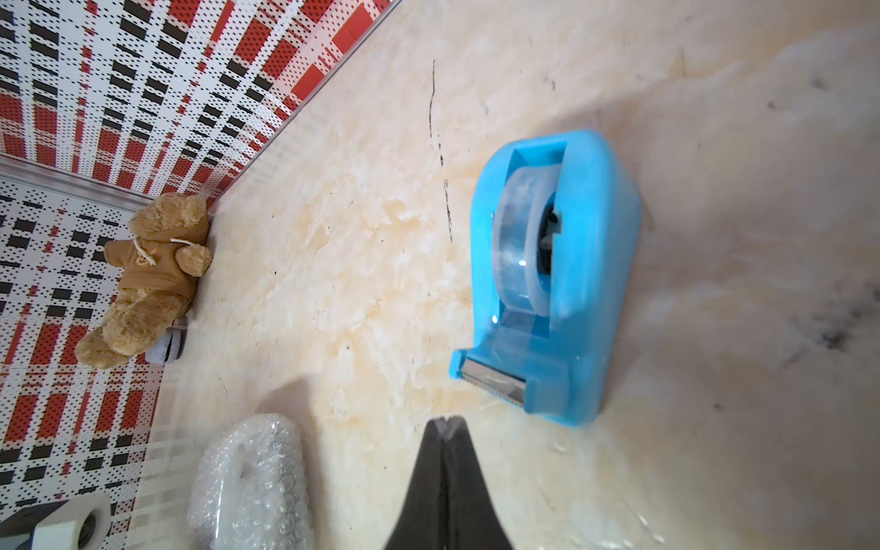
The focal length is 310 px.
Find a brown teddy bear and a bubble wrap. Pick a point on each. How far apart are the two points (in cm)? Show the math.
Brown teddy bear: at (163, 258), depth ≈ 55.0 cm
Bubble wrap: at (249, 505), depth ≈ 20.5 cm
Gap in the image plane ≈ 40.4 cm
Depth gap = 55.0 − 20.5 = 34.5 cm
Distance = √(gap in the image plane² + depth gap²) = √(40.4² + 34.5²) = 53.1 cm
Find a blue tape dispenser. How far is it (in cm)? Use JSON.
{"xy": [557, 203], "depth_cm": 10.1}
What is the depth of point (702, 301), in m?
0.107
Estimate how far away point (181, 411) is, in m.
0.496
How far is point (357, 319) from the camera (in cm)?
23.6
